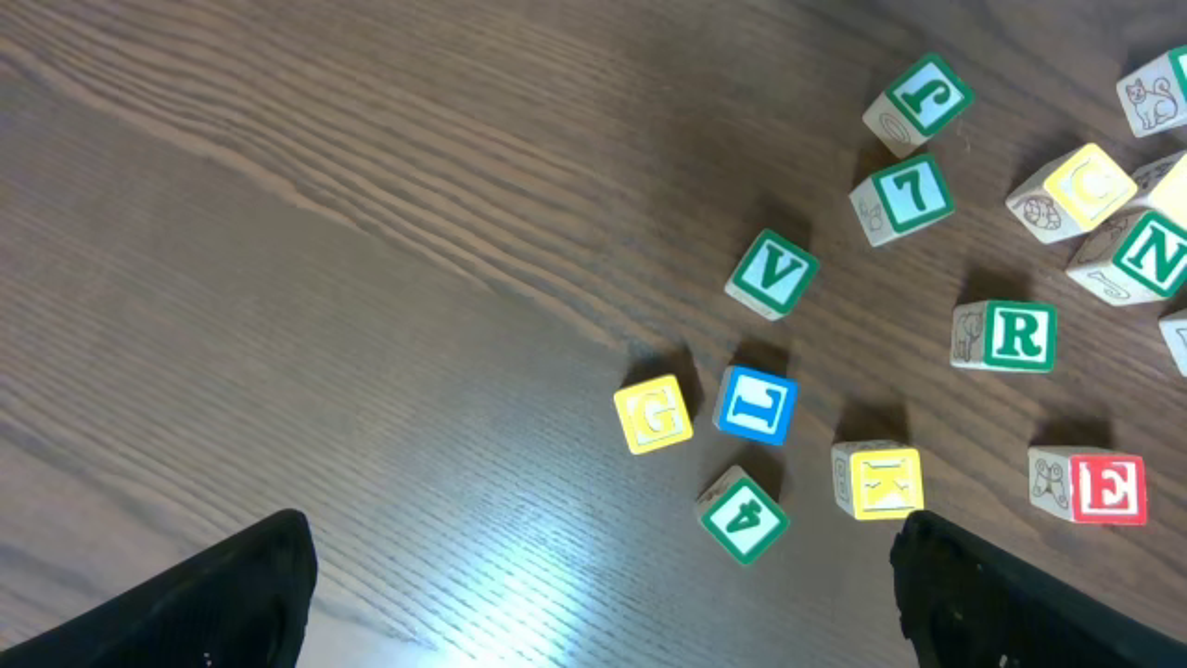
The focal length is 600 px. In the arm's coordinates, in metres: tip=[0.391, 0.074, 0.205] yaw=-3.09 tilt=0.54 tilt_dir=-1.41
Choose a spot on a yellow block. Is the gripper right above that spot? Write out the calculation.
Yellow block: pixel (650, 401)
Spot straight below the gripper: (622, 439)
Offset right in the picture ≈ 0.012 m
Offset up in the picture ≈ 0.017 m
Picture right, in the arm's axes = (cos(yaw), sin(yaw)) = (cos(-3.09), sin(-3.09)) = (-0.999, -0.052)
Picture up, in the arm's axes = (-sin(yaw), cos(yaw)) = (0.052, -0.999)
Move = offset right · picture right + offset up · picture up = 0.012 · (-0.999, -0.052) + 0.017 · (0.052, -0.999) = (-0.011, -0.018) m
Goal = tip + move = (0.391, 0.074) + (-0.011, -0.018) = (0.380, 0.056) m
Distance to move = √((-0.011)² + (-0.018)²) = 0.021 m
Lined up (within 0.02 m)? 0.021 ≥ 0.02, so no
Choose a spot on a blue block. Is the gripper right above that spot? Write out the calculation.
Blue block: pixel (755, 401)
Spot straight below the gripper: (622, 439)
Offset right in the picture ≈ 0.059 m
Offset up in the picture ≈ 0.018 m
Picture right, in the arm's axes = (cos(yaw), sin(yaw)) = (cos(-3.09), sin(-3.09)) = (-0.999, -0.052)
Picture up, in the arm's axes = (-sin(yaw), cos(yaw)) = (0.052, -0.999)
Move = offset right · picture right + offset up · picture up = 0.059 · (-0.999, -0.052) + 0.018 · (0.052, -0.999) = (-0.058, -0.021) m
Goal = tip + move = (0.391, 0.074) + (-0.058, -0.021) = (0.333, 0.053) m
Distance to move = √((-0.058)² + (-0.021)²) = 0.062 m
Lined up (within 0.02 m)? 0.062 ≥ 0.02, so no
